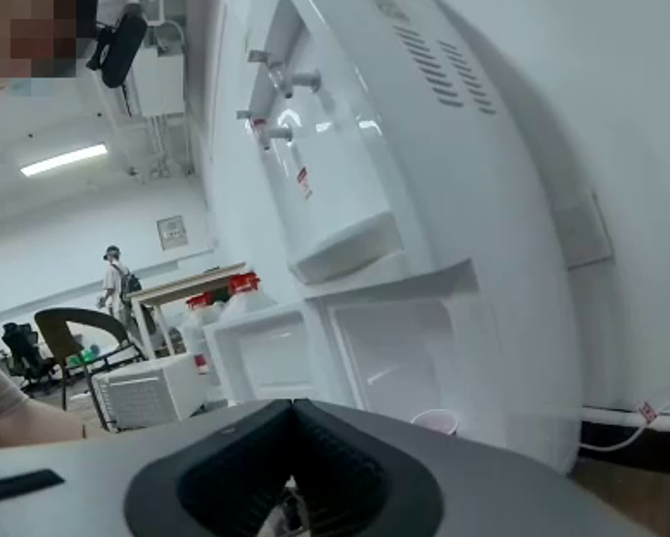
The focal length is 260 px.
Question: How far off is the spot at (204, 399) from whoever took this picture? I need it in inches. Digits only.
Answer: 41.9

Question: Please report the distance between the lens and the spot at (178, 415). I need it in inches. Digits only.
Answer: 33.0

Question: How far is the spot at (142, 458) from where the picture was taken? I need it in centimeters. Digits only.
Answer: 5.1

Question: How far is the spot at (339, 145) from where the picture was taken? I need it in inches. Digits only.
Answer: 11.1

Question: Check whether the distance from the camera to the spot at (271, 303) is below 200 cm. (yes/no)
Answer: Yes

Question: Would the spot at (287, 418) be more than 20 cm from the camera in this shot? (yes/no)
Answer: No

